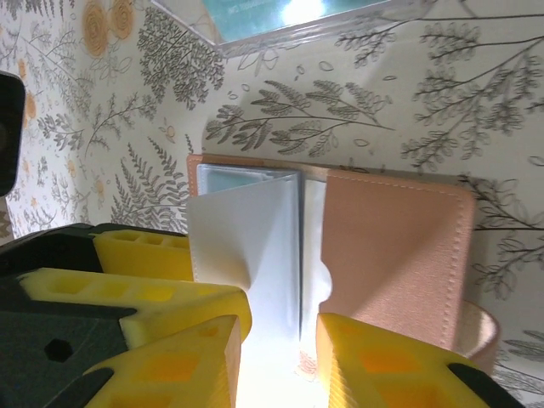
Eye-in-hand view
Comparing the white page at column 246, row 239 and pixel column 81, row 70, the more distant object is pixel column 81, row 70.
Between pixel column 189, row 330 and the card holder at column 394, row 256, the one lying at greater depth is the card holder at column 394, row 256.
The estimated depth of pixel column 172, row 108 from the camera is 21.4 centimeters.
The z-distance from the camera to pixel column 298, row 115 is 15.8 centimeters.
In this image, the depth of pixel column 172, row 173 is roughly 22.9 centimeters.
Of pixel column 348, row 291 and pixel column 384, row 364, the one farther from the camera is pixel column 348, row 291.
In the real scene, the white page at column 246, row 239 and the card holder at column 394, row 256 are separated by 5.5 centimeters, point to point.
